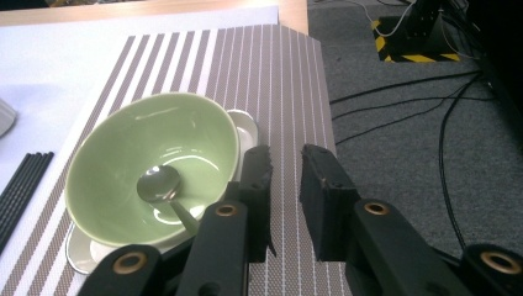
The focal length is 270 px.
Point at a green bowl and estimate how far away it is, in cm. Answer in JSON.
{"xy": [173, 130], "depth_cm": 23.8}
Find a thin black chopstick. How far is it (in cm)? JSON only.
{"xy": [16, 194], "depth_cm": 25.8}
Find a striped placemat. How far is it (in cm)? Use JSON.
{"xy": [249, 65], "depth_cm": 32.8}
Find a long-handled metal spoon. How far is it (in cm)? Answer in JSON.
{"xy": [158, 183], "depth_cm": 21.9}
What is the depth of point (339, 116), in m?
1.11
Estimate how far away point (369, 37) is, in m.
1.36
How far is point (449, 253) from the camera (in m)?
0.78
